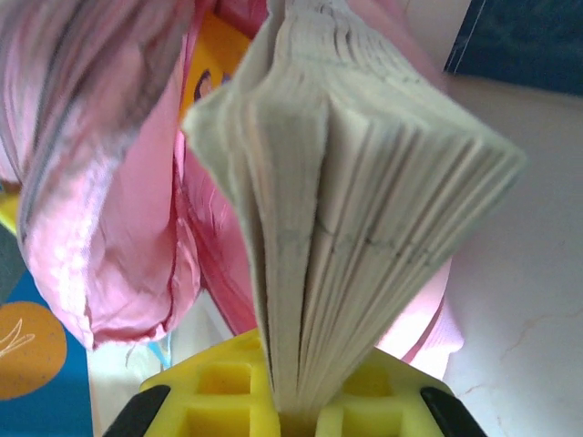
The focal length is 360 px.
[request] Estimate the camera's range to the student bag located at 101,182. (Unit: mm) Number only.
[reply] 161
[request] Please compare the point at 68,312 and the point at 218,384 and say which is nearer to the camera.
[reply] point at 218,384
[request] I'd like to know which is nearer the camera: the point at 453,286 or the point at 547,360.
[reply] point at 547,360
